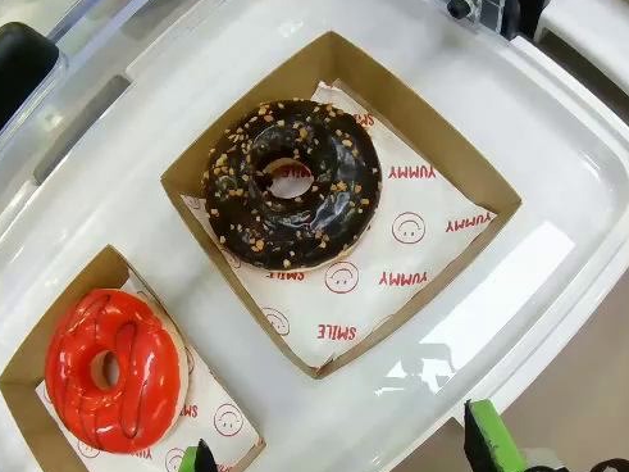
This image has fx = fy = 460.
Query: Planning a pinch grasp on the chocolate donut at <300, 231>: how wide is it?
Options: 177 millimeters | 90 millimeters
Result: 90 millimeters
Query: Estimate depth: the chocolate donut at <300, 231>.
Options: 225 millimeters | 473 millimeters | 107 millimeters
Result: 225 millimeters
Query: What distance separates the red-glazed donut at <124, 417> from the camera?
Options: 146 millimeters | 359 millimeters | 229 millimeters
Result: 229 millimeters
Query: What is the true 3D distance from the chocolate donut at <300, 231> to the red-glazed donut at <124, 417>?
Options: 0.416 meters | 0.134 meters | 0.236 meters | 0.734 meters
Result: 0.134 meters
